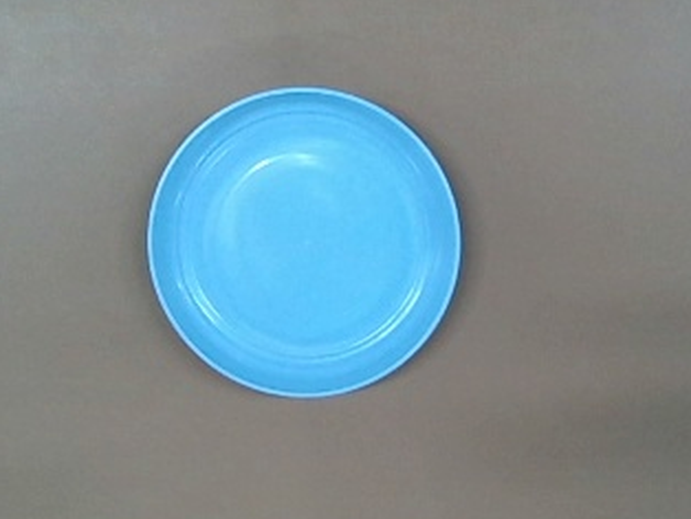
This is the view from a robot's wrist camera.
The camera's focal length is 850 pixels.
Operator: Compute the depth of the point at (86, 346) in camera coordinates. (in cm)
Robot: The camera is 58 centimeters from the point at (86, 346).
Operator: How far is the point at (443, 236) from me, looking through this camera in cm?
Robot: Roughly 55 centimeters.
Operator: what's the real distance the point at (353, 25) to the point at (443, 236)
(in cm)
Robot: That's roughly 15 centimeters.
Operator: distance from camera to the point at (353, 25) in cm?
Robot: 55 centimeters, roughly.
Operator: What is the distance between the camera and the point at (377, 240) in cm?
Robot: 56 centimeters from the camera.
Operator: Quick check: how far is the point at (295, 45) from the point at (579, 36) in cm?
Robot: About 18 centimeters.
Operator: The point at (86, 346) to the point at (364, 304), how far in cm?
Robot: Roughly 19 centimeters in a straight line.
